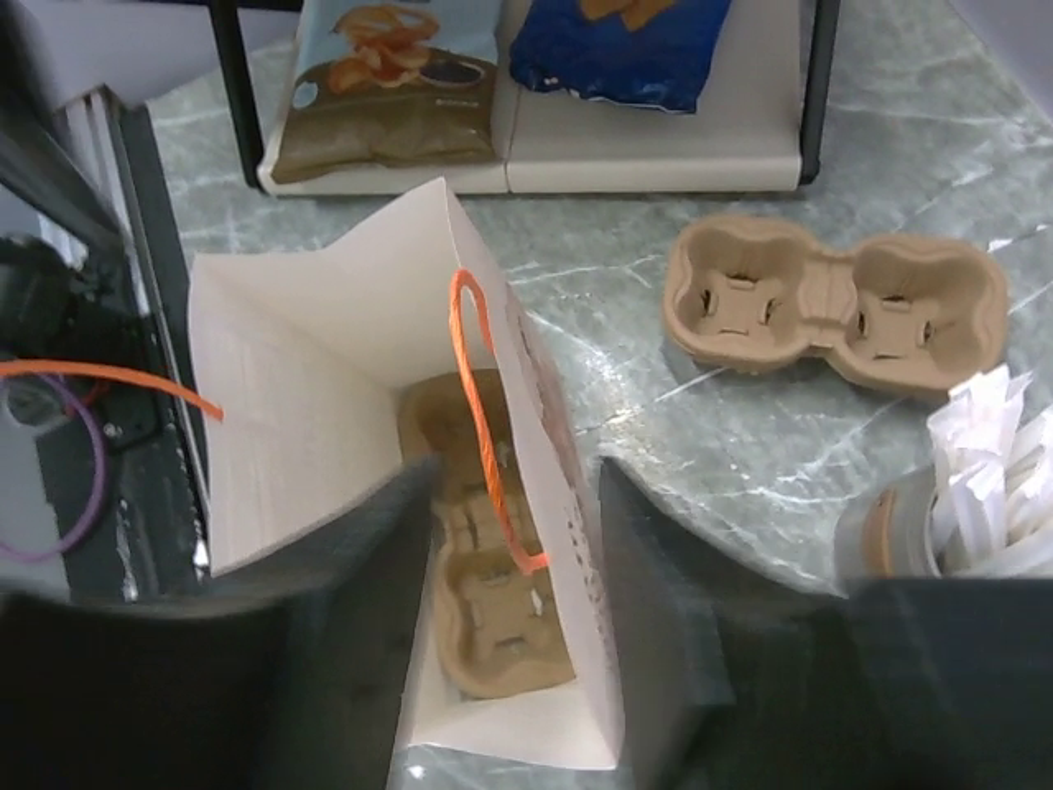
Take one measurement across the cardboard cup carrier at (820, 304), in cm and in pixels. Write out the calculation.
Real size ≈ 21.4 cm
Opposite edges: (667, 287), (1005, 326)
Apparent size = √((1005 − 667)² + (326 − 287)²) = 340 px
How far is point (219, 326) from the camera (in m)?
0.273
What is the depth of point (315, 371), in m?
0.339
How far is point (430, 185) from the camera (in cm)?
28.1
